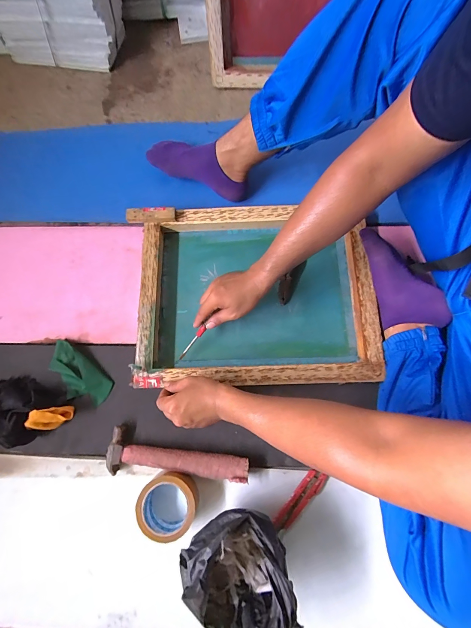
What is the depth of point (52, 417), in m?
0.549
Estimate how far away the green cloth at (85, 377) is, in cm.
59.2
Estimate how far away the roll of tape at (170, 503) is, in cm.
52.1
